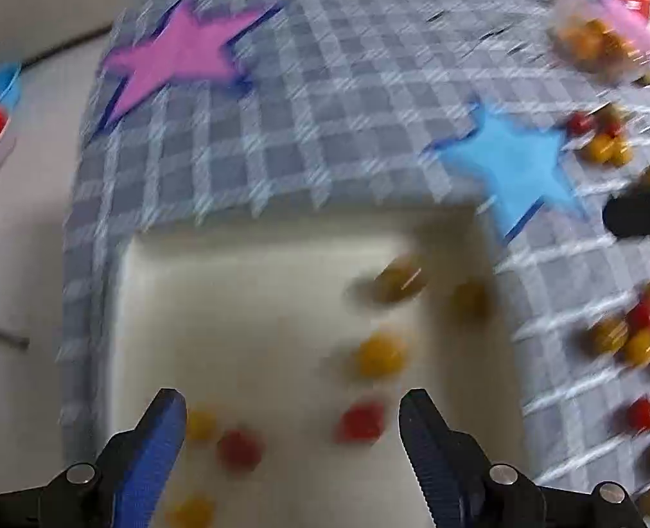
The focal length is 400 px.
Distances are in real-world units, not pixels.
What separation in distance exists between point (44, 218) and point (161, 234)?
104.2cm

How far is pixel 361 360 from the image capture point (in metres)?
0.194

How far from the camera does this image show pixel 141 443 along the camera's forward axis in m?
0.082

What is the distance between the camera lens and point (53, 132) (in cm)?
111.2

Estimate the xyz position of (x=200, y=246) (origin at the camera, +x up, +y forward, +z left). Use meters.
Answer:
(0.011, 0.229, 0.074)

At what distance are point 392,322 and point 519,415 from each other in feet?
0.283

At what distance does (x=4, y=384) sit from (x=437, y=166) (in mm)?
1090

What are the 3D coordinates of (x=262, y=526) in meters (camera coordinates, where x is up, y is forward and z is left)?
(-0.134, 0.169, 0.030)

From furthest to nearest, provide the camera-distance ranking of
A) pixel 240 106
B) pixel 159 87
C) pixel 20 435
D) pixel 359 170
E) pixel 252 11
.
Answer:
pixel 20 435, pixel 252 11, pixel 159 87, pixel 240 106, pixel 359 170

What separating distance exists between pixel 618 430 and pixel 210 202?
0.307 meters

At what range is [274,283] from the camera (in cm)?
22.9

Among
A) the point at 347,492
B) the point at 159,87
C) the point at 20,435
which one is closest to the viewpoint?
the point at 347,492

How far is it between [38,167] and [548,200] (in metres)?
1.393

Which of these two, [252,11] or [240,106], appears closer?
[240,106]

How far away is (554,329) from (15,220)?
134.9 centimetres

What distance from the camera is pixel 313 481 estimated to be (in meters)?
0.180

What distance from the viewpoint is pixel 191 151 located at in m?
0.279

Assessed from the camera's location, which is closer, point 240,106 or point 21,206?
point 240,106

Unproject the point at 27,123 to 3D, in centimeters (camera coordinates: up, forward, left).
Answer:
(58.5, 116.3, 114.4)

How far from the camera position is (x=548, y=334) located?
210mm

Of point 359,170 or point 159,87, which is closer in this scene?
point 359,170

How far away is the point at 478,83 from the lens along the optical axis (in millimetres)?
299

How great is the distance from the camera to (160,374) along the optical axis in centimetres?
20.8
